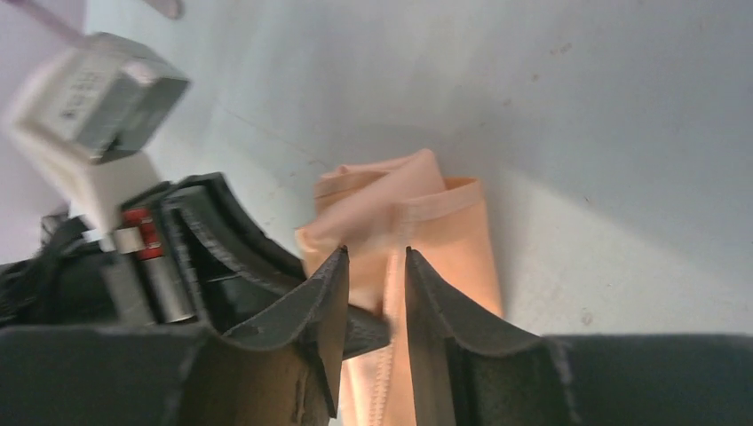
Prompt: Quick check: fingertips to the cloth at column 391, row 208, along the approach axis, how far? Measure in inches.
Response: 1.1 inches

